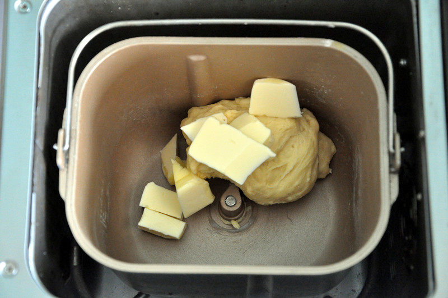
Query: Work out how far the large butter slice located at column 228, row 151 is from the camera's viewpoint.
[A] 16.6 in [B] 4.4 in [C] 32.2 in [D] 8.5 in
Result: [A]
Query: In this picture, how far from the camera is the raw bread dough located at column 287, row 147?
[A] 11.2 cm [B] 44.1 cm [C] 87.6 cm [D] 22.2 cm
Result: [B]
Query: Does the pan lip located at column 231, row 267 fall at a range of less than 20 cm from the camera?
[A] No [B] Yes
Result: [A]
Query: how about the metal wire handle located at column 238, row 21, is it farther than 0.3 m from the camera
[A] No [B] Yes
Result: [B]
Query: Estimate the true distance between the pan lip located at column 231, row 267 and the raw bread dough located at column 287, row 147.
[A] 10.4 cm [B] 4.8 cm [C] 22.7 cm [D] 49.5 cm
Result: [A]
